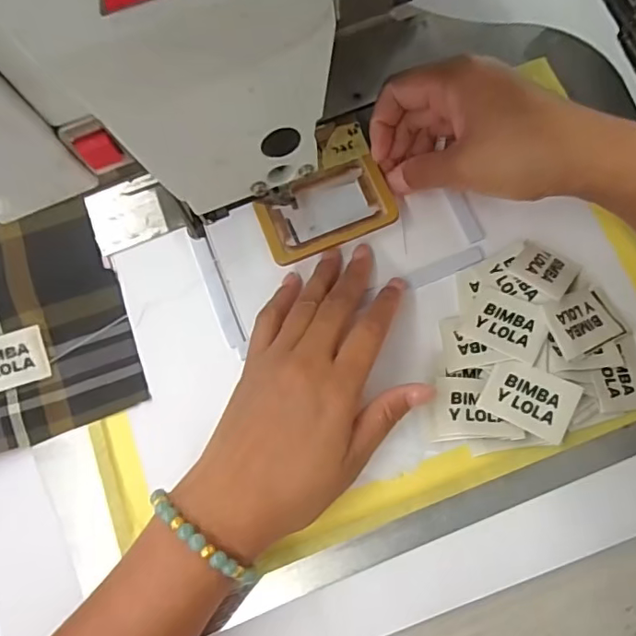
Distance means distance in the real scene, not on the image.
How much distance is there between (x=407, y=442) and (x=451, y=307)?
87 millimetres

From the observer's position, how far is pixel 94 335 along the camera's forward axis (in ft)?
1.115

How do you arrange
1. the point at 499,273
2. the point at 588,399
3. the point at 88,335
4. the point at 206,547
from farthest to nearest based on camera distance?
the point at 88,335 > the point at 499,273 > the point at 588,399 > the point at 206,547

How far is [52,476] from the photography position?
1.046ft

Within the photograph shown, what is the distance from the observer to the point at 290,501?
0.822 feet

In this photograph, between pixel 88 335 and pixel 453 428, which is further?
pixel 88 335

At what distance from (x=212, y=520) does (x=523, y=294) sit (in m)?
0.208

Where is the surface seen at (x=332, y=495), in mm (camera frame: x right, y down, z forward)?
(9, 91, 258)

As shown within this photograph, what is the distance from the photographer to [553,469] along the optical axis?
0.272 meters

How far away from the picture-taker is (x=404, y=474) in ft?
0.932

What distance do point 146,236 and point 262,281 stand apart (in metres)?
0.082

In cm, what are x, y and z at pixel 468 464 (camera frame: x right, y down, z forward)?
(8.7, 8.4, 28.1)

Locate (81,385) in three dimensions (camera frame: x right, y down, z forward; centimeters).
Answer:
(-14.0, 4.4, 33.3)

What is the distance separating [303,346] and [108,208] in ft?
0.583

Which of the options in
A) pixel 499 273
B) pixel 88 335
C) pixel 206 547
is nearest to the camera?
pixel 206 547

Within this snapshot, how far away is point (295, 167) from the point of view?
255 millimetres

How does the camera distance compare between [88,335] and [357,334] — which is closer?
[357,334]

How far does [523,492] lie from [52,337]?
0.297 m

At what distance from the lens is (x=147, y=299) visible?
1.129ft

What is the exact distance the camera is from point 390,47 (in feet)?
1.147

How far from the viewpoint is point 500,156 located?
0.264m

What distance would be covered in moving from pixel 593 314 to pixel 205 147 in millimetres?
224

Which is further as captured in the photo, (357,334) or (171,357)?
(171,357)
